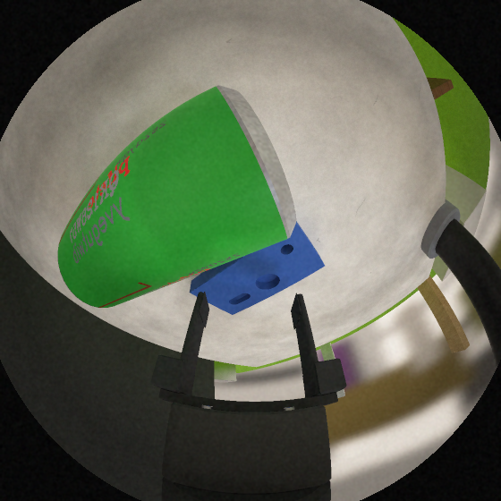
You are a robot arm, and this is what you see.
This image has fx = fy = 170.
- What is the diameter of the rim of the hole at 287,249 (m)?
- ~0.009 metres
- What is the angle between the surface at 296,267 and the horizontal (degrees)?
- ~0 degrees
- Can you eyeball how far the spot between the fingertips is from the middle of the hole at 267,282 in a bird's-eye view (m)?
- ~0.017 metres
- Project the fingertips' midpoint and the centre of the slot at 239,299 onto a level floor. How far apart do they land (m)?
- ~0.028 metres
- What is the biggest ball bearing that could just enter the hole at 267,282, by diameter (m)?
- ~0.021 metres
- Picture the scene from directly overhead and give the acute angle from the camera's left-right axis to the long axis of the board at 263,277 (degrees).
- ~39 degrees
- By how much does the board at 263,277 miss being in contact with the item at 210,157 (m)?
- ~0.021 metres
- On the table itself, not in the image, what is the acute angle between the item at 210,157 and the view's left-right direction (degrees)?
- ~24 degrees
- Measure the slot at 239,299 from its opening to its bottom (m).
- ~0.005 metres
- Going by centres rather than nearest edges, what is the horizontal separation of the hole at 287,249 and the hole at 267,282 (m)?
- ~0.036 metres
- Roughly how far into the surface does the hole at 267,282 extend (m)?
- ~0.008 metres
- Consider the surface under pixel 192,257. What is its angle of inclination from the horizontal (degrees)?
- ~18 degrees
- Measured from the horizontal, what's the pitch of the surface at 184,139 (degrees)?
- ~36 degrees
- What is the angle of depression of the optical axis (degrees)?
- ~50 degrees
